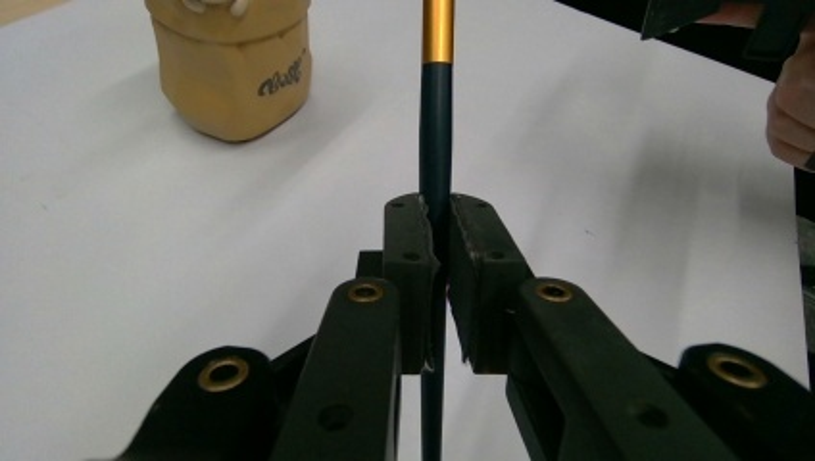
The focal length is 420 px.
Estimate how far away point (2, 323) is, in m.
0.163
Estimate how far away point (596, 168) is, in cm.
27.7
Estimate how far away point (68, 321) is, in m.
0.167
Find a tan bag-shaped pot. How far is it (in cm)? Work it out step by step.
Location: (235, 73)
Edges: (160, 71), (310, 71)
Apparent size = 310 - 160 = 150 px
Real size ≈ 7.7 cm
Distance = focal length × real size / apparent size = 420 × 7.7 / 150 = 21.6 cm
